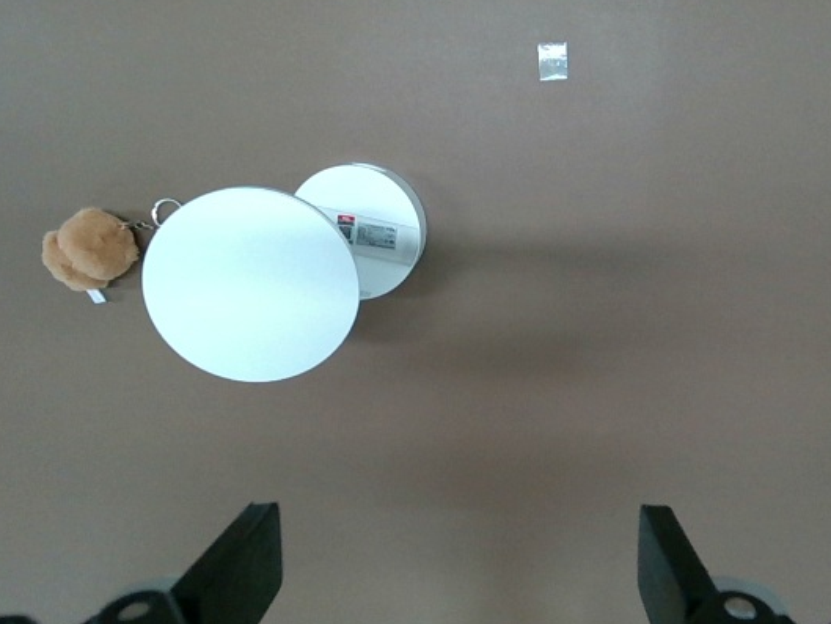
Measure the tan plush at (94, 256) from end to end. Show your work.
True size ~ 6.1 cm
Opposite edges: (69, 220), (111, 281)
Size in the image = sqrt((111 - 69)**2 + (281 - 220)**2) = 74 px
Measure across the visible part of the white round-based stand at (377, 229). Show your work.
True size ~ 10.8 cm
Opposite edges: (338, 166), (407, 275)
Size in the image = sqrt((407 - 338)**2 + (275 - 166)**2) = 129 px
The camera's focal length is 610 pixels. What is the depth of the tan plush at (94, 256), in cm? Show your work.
Distance = focal length * true size / size in the image = 610 * 6.1 / 74 = 50.3 cm
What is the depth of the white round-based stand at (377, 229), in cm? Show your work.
Distance = focal length * true size / size in the image = 610 * 10.8 / 129 = 51.1 cm
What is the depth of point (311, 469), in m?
0.617
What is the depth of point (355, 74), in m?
0.519
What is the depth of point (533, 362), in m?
0.583
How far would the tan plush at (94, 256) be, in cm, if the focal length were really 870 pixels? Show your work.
Distance = focal length * true size / size in the image = 870 * 6.1 / 74 = 71.7 cm
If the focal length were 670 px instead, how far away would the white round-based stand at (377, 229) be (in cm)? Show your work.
Distance = focal length * true size / size in the image = 670 * 10.8 / 129 = 56.1 cm
